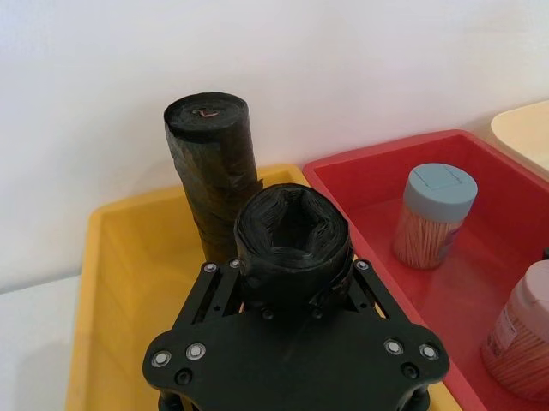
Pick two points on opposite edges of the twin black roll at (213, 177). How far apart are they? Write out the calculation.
Physical size ≈ 4.4 cm
Opposite edges: (182, 183), (256, 169)
Size in pixels = √((256 - 182)² + (183 - 169)²) = 75 px
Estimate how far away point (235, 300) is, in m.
0.140
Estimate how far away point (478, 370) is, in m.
0.242
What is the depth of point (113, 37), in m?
0.212
